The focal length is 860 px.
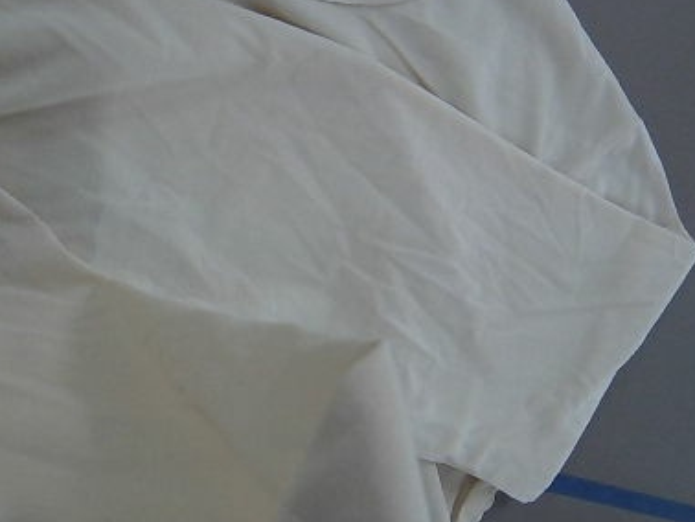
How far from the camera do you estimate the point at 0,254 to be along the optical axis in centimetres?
27.8

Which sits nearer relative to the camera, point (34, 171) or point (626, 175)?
point (34, 171)

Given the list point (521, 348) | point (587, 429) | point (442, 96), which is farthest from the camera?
point (587, 429)

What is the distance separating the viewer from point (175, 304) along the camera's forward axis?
293 mm

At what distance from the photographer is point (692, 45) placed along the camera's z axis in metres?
0.423

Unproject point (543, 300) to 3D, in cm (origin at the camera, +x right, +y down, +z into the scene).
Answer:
(8.9, 1.8, 38.6)

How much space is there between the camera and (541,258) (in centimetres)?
38.6

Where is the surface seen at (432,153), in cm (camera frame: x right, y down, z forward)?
(3.5, -4.4, 35.3)

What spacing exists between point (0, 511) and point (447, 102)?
0.228m

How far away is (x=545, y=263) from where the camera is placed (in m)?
0.387

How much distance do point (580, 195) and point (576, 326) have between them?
6.0cm

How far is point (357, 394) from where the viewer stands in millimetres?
168

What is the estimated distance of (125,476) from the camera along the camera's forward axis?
0.938 feet

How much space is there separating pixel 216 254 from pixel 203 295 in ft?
0.051

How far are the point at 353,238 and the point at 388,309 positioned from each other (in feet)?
0.109

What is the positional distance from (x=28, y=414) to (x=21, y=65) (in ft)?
0.371

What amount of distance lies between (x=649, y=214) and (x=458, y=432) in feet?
0.498

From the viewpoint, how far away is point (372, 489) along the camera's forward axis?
16.3cm

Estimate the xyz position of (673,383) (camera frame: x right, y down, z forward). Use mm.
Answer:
(167, 63, 434)

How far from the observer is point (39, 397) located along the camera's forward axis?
282 millimetres

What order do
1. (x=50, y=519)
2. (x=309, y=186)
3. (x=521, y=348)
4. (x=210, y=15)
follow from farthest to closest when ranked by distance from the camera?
(x=521, y=348), (x=309, y=186), (x=210, y=15), (x=50, y=519)

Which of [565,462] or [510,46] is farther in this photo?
[565,462]

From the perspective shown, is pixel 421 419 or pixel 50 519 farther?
pixel 421 419
